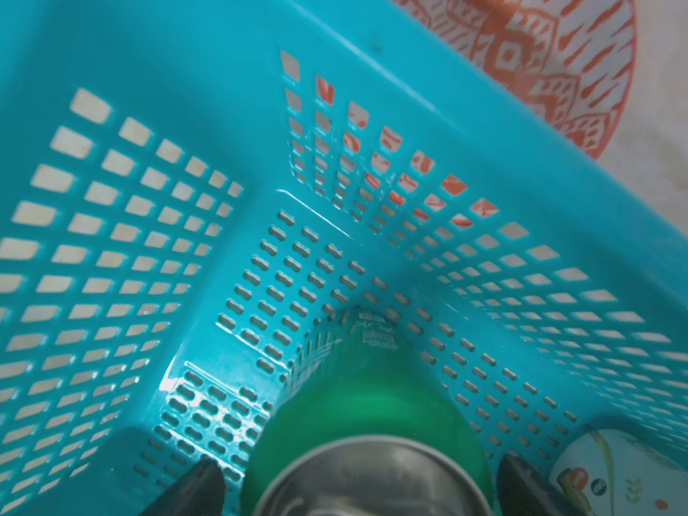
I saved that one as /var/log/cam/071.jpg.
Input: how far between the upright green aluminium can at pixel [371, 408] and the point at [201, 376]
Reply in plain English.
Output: Going straight from the upright green aluminium can at pixel [371, 408] to the point at [201, 376] covers 145 mm.
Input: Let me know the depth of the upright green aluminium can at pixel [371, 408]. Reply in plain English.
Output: The camera is separated from the upright green aluminium can at pixel [371, 408] by 71 mm.
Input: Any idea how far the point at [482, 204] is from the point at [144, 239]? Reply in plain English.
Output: distance from the point at [482, 204] to the point at [144, 239] is roughly 121 mm
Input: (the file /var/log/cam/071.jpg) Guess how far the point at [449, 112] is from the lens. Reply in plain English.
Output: The camera is separated from the point at [449, 112] by 73 mm.
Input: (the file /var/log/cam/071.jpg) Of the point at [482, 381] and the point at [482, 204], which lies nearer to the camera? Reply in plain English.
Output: Of the point at [482, 381] and the point at [482, 204], the one in front from the camera's view is the point at [482, 204].
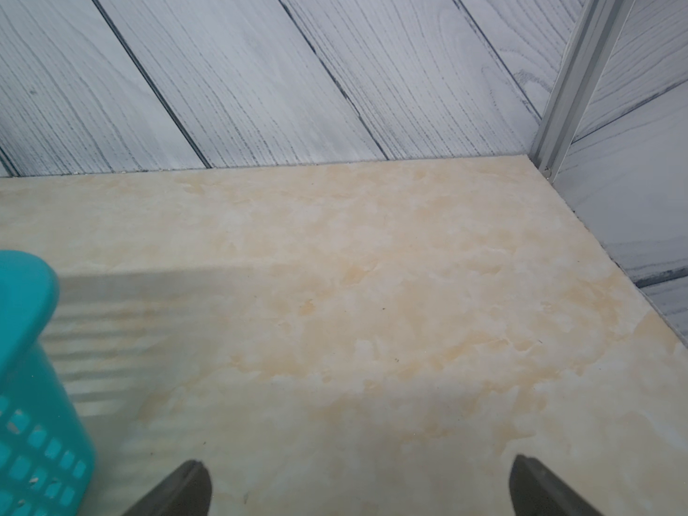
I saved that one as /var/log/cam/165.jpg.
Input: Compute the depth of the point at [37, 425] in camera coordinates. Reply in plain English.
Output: From the lens, the point at [37, 425] is about 121 mm away.
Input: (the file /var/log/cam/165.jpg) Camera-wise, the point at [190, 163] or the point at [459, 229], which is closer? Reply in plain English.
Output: Of the point at [190, 163] and the point at [459, 229], the camera is closer to the point at [459, 229].
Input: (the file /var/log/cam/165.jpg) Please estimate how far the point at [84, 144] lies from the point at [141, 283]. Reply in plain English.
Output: In the real scene, the point at [84, 144] and the point at [141, 283] are separated by 251 mm, point to point.
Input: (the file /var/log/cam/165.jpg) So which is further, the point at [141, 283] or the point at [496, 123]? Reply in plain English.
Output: Of the point at [141, 283] and the point at [496, 123], the more remote from the camera is the point at [496, 123].
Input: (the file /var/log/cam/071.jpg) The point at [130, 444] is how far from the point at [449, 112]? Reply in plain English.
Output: The point at [449, 112] and the point at [130, 444] sit about 223 mm from each other.
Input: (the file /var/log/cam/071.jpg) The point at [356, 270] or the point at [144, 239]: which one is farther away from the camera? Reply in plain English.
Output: When the point at [356, 270] and the point at [144, 239] are compared by camera distance, the farther is the point at [356, 270].
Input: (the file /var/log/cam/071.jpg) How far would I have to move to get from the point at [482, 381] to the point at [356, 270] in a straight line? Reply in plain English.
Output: Going straight from the point at [482, 381] to the point at [356, 270] covers 96 mm.
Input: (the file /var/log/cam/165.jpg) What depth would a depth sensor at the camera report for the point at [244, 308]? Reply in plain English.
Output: The distance between the lens and the point at [244, 308] is 236 mm.
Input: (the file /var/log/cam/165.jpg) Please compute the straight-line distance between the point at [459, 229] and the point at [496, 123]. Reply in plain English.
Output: The straight-line distance between the point at [459, 229] and the point at [496, 123] is 162 mm.
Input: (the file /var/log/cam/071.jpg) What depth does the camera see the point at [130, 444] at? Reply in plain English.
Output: The z-distance from the camera to the point at [130, 444] is 181 mm.
